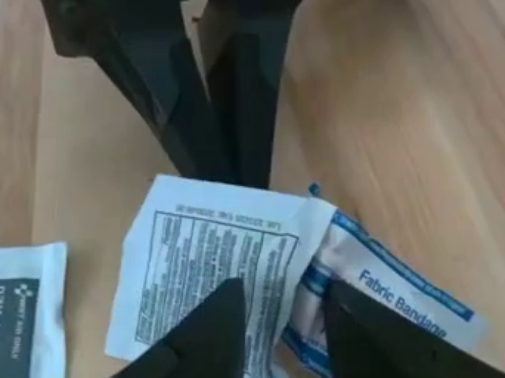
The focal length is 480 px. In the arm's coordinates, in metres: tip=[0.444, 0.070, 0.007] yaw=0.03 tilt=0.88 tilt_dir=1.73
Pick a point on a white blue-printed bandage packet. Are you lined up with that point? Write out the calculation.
White blue-printed bandage packet: at (352, 259)
Spot straight below the gripper: (286, 295)
Error right in the picture: about 0.015 m
Error up in the picture: about 0.008 m
Picture right, in the arm's axes = (cos(yaw), sin(yaw)) = (cos(0.03), sin(0.03)) = (1.000, 0.030)
Picture up, in the arm's axes = (-sin(yaw), cos(yaw)) = (-0.030, 1.000)
Move = error right * picture right + error up * picture up = 0.015 * (1.000, 0.030) + 0.008 * (-0.030, 1.000) = (0.015, 0.008) m
Goal = tip + move = (0.444, 0.070) + (0.015, 0.008) = (0.459, 0.078) m
Length of the move = sqrt(0.015^2 + 0.008^2) = 0.017 m
Lined up (within 0.02 m)? 0.017 < 0.02, so yes
